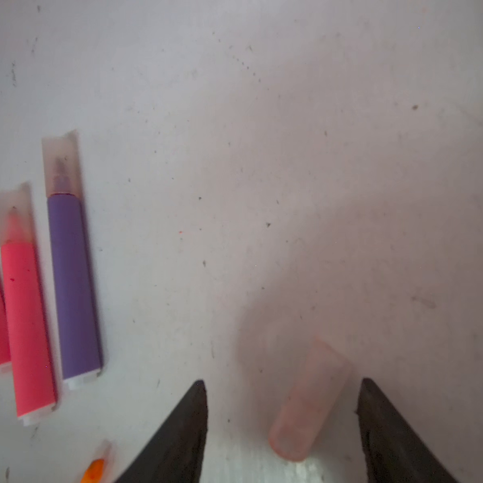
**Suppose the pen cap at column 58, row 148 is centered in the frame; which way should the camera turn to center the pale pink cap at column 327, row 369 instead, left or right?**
Right.

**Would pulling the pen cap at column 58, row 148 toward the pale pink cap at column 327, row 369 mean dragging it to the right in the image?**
Yes.

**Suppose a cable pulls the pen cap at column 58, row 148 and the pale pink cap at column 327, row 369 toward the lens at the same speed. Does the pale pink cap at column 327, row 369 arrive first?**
Yes.

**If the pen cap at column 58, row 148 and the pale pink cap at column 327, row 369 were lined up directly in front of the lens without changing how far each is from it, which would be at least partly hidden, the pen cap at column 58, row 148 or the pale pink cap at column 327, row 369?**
The pen cap.

